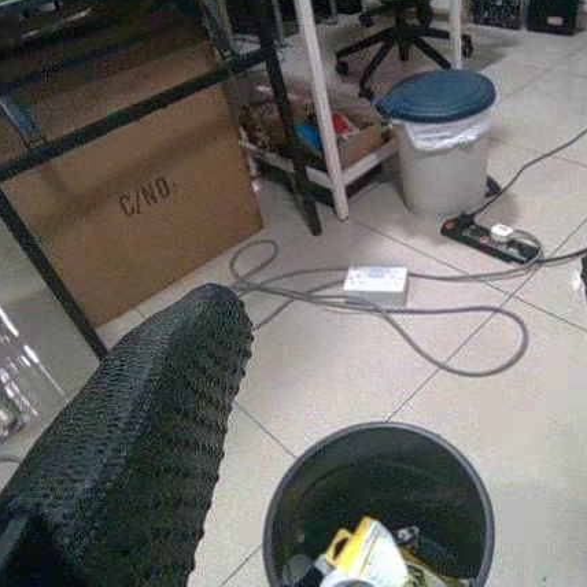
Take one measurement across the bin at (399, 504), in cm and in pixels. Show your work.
Physical span: about 24.3 cm
Edge pixels: (270, 504), (490, 504)
Apparent span = 490 - 270 = 220 px
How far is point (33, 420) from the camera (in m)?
1.074
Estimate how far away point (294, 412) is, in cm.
102.2
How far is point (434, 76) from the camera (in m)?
1.321
